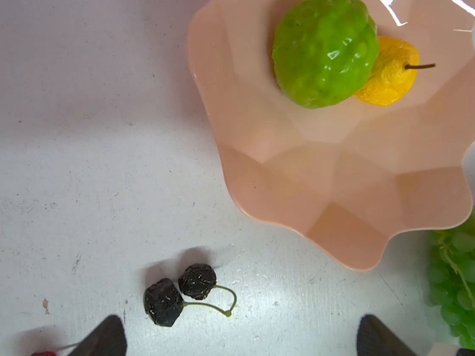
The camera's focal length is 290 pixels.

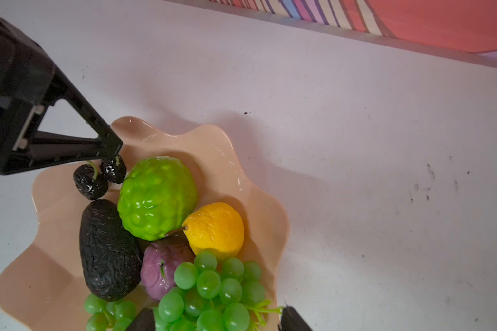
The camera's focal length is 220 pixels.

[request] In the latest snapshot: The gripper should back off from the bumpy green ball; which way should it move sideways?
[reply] right
